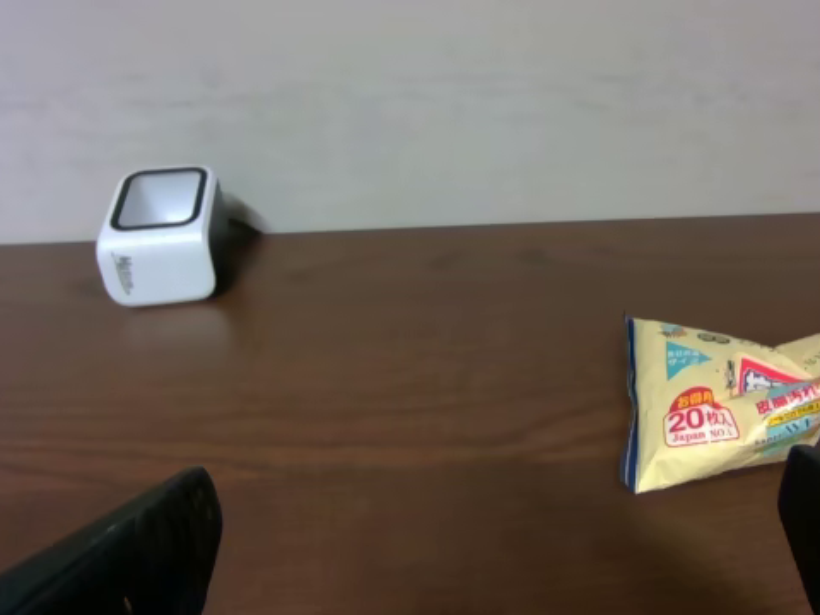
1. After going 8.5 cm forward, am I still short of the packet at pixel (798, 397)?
Yes.
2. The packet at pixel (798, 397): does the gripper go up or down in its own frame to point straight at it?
Down.
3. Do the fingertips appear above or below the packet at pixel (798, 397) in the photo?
Below.
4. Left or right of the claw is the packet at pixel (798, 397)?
Right.
